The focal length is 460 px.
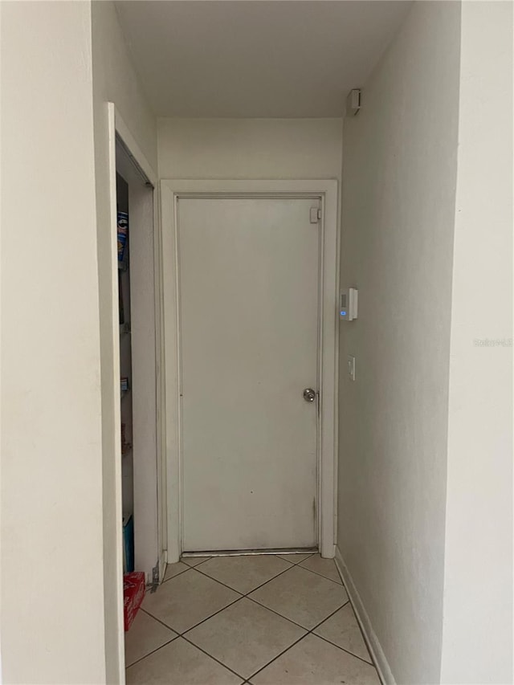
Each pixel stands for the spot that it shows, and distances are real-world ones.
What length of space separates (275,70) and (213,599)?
7.75ft

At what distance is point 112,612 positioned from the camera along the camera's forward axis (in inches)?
54.5

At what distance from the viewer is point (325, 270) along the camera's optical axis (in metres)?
2.42

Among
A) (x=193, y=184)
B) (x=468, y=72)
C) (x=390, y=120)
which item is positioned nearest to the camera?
(x=468, y=72)

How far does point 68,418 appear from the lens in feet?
4.14

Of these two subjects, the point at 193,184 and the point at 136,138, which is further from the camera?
the point at 193,184

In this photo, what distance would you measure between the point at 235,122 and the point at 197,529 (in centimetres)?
220

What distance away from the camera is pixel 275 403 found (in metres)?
2.53

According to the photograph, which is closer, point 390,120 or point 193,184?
point 390,120

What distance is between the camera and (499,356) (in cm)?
119

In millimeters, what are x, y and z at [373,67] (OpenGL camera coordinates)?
(465, 1099, -1827)

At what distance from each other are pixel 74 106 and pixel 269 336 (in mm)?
1515

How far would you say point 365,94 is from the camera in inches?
77.3

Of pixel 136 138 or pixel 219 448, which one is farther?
pixel 219 448

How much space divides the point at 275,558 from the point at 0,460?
1749 mm

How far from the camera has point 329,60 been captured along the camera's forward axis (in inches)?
69.7

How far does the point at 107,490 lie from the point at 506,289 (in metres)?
1.24

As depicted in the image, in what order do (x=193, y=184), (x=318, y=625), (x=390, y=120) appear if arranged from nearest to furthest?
(x=390, y=120), (x=318, y=625), (x=193, y=184)

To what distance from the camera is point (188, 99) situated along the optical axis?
2.11 metres

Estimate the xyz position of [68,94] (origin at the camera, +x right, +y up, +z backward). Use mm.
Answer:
(-501, 660, -1214)

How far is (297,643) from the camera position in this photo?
1.88m

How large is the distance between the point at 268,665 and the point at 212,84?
238 centimetres

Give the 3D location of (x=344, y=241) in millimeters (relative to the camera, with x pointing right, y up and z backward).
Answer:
(446, 518, -2338)
